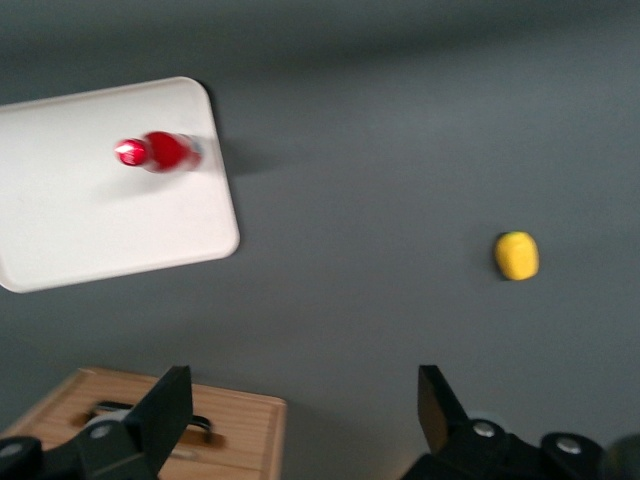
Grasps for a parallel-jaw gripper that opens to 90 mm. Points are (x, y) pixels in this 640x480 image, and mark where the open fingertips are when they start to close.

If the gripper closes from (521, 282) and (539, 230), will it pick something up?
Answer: No

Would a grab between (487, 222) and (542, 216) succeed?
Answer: No

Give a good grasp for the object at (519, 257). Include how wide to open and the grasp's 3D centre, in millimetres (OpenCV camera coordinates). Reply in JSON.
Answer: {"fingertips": [[499, 276], [523, 228]], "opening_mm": 85, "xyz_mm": [300, 21, 616]}

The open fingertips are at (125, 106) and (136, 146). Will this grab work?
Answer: No

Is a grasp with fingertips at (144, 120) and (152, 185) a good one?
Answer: Yes

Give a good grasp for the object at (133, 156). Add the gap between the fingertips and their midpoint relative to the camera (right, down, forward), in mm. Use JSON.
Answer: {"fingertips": [[148, 129], [151, 176]], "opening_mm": 50, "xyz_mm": [-189, -94, 415]}

